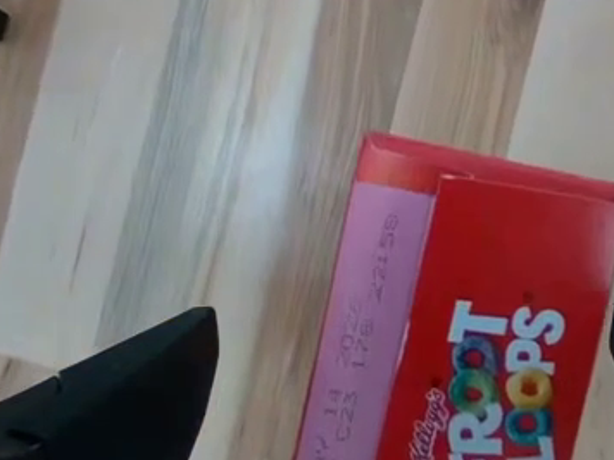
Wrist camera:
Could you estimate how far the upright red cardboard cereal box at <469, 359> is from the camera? approx. 4.2 inches
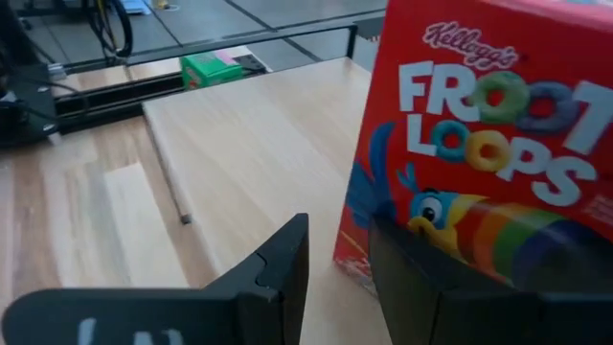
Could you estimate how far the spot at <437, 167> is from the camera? approx. 3.4 inches
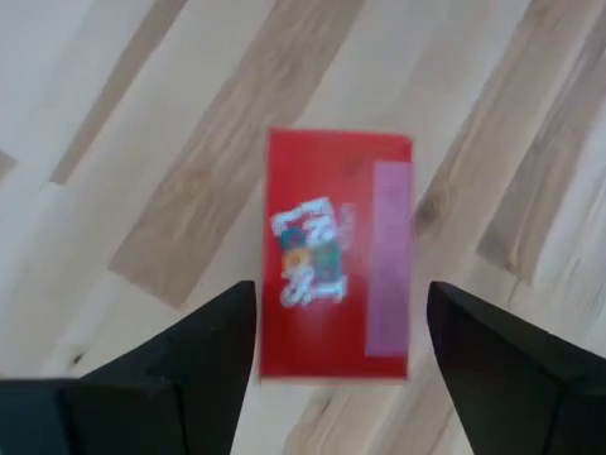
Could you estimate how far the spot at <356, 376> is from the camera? approx. 4.4 inches
